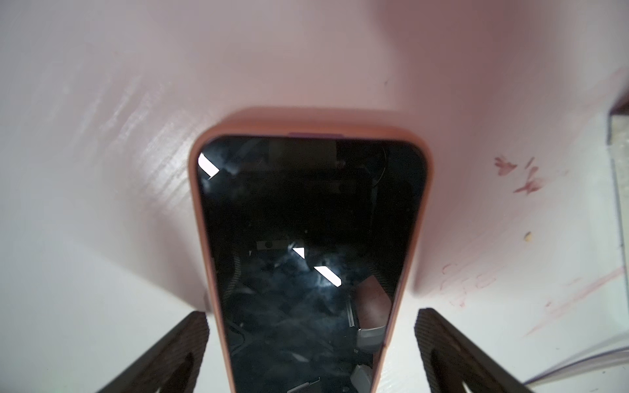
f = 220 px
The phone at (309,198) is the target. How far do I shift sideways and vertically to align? 0.1 cm to the left / 5.2 cm up.
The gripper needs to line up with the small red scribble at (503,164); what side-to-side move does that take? 6.9 cm to the right.
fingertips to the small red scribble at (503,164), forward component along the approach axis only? 1.4 cm.
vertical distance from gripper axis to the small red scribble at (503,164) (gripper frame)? 6.1 cm up.
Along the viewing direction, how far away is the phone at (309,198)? 7.8 cm.
